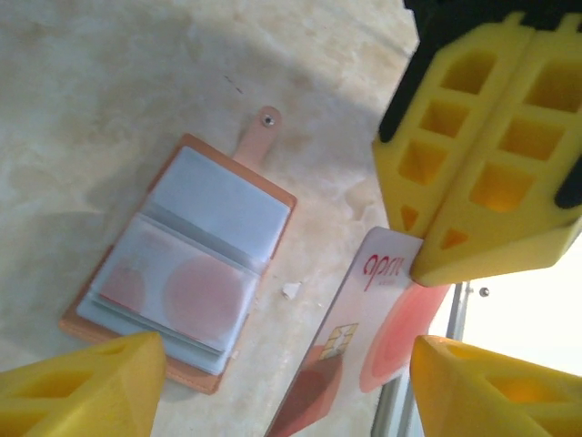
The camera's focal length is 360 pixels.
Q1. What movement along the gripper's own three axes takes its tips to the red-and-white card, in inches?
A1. The red-and-white card is 0.7 inches right, 0.1 inches up and 0.0 inches back.

